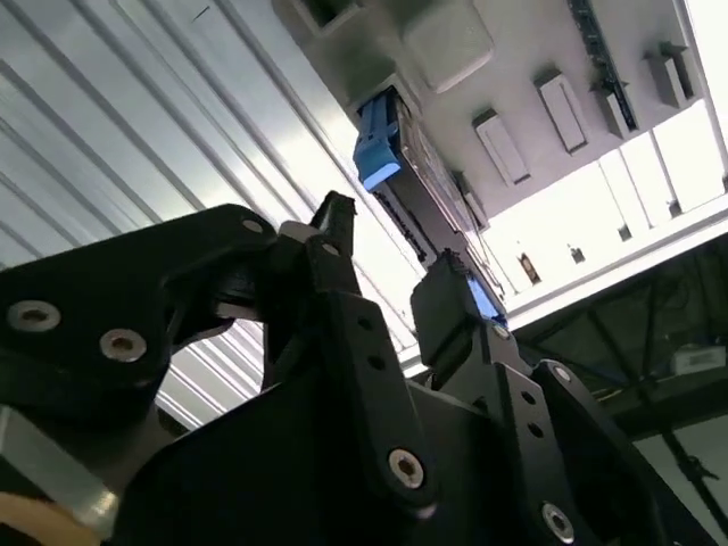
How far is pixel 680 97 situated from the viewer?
284 mm

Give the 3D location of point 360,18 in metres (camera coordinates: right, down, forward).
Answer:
(-0.001, -0.163, 0.290)

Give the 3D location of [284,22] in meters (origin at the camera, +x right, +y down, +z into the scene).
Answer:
(-0.051, -0.164, 0.295)

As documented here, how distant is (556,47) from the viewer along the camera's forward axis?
0.291 metres

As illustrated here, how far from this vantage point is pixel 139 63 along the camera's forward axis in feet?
1.039

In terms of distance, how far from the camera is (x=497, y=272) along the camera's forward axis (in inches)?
15.64

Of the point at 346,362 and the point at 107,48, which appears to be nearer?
the point at 346,362

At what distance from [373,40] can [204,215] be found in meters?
0.245

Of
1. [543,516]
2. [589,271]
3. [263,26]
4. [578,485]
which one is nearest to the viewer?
[543,516]

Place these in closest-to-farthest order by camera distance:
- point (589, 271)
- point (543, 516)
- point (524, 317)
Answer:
point (543, 516) → point (589, 271) → point (524, 317)

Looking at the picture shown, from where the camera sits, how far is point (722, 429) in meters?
1.609

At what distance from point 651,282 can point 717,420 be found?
0.748m

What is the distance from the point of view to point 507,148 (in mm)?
321

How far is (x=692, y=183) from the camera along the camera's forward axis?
1.132ft

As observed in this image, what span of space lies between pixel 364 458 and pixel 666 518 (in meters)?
0.062

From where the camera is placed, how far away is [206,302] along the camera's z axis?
9.8cm

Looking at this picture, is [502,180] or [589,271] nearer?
[502,180]

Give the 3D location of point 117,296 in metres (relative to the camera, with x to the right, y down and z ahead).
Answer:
(-0.039, 0.004, 0.071)

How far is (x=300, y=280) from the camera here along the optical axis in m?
0.105

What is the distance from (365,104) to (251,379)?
0.320m

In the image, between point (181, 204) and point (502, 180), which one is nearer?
point (502, 180)

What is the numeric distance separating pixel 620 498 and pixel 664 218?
349 millimetres

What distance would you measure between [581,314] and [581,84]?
1195mm
